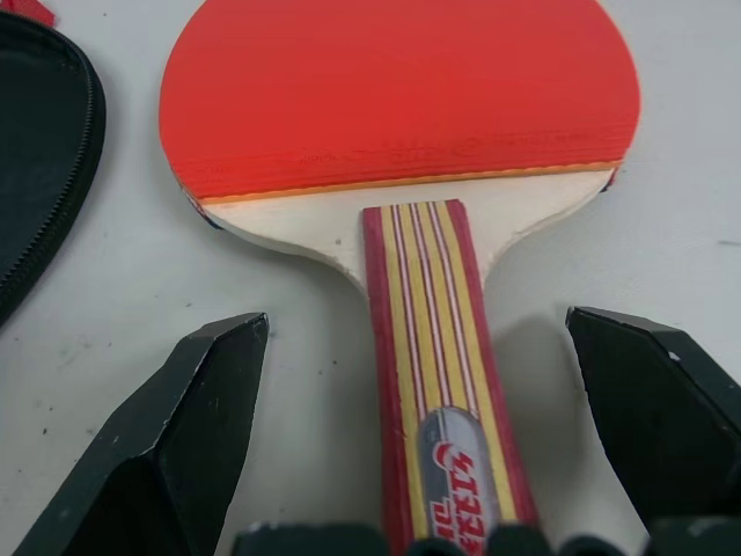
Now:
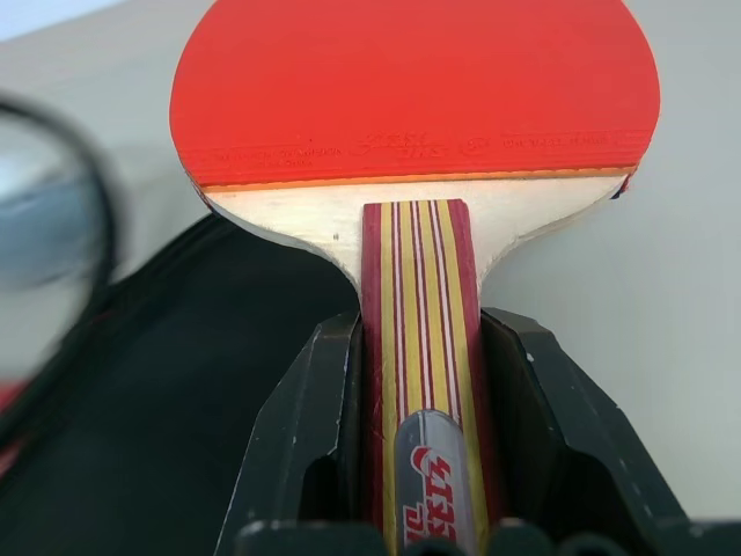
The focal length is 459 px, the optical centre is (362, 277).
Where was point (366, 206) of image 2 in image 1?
moved
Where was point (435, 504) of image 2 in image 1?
moved
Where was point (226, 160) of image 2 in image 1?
moved
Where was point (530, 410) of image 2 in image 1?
on the gripper
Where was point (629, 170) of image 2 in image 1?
moved
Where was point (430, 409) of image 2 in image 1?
moved
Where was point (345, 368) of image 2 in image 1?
on the gripper
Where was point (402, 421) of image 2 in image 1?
moved
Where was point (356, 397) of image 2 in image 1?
on the gripper
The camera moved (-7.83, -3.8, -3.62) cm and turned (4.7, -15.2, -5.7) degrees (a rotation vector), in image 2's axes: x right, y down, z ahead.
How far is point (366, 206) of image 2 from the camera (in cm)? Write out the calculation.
In image 1: it moved, so can't triangulate
Estimated depth: about 10.4 cm
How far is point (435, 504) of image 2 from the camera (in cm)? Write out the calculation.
In image 1: it moved, so can't triangulate
Estimated depth: about 6.7 cm
